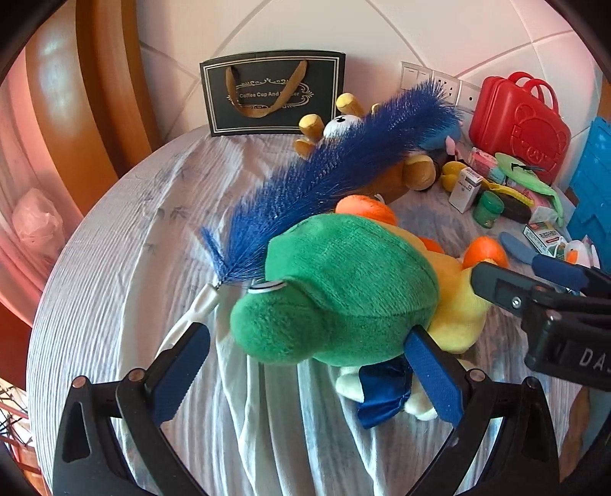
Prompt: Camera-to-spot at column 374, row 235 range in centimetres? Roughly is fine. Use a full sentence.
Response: The estimated depth of the spot at column 374, row 235 from the camera is 10 centimeters.

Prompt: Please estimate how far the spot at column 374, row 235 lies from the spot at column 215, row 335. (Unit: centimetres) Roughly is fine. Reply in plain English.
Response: Straight-line distance, the spot at column 374, row 235 to the spot at column 215, row 335: 16 centimeters.

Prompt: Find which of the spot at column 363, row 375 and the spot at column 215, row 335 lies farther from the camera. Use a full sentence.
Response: Out of the spot at column 363, row 375 and the spot at column 215, row 335, the one further from the camera is the spot at column 215, row 335.

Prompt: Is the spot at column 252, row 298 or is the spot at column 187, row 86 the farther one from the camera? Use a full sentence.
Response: Out of the spot at column 252, row 298 and the spot at column 187, row 86, the one further from the camera is the spot at column 187, row 86.

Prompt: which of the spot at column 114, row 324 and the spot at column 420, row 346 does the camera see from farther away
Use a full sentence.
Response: Between the spot at column 114, row 324 and the spot at column 420, row 346, the one lying at greater depth is the spot at column 114, row 324.

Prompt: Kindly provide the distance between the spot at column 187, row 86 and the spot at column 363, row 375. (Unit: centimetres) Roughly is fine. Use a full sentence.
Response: The distance of the spot at column 187, row 86 from the spot at column 363, row 375 is about 68 centimeters.

